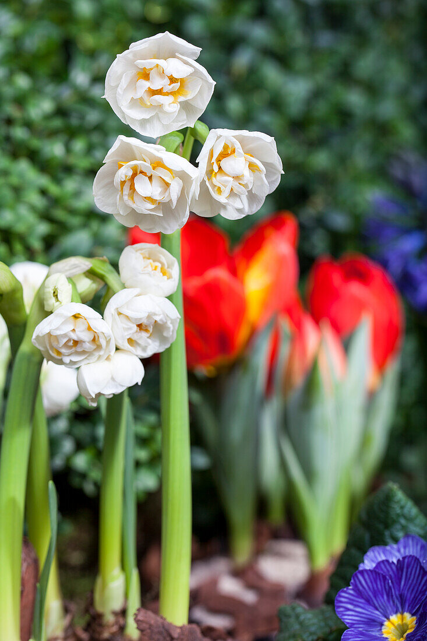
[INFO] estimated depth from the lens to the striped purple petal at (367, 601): 29.9cm.
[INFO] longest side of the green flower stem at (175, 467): 16.9cm.
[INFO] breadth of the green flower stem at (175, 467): 1.0cm.
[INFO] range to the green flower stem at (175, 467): 31.6cm.
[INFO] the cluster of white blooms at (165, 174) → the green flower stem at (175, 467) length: 10.6cm.
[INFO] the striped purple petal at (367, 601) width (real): 2.1cm.
